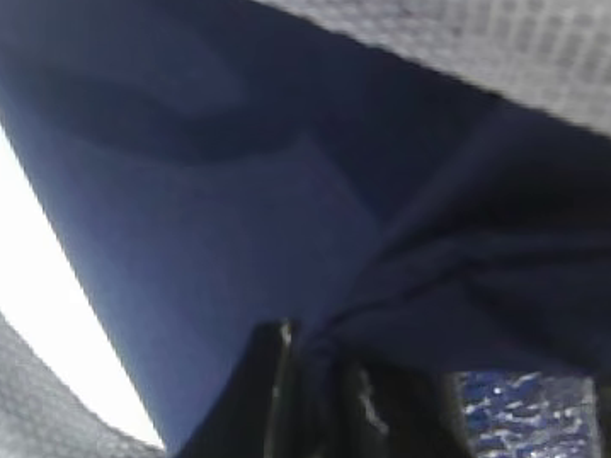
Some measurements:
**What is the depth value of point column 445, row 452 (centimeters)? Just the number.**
8.6

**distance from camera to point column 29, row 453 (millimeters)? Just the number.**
116

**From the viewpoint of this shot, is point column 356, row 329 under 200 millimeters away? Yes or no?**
Yes.

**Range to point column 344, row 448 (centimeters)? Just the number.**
9.9

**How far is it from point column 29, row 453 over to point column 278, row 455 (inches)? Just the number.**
1.7

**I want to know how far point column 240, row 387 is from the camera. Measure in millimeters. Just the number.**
98

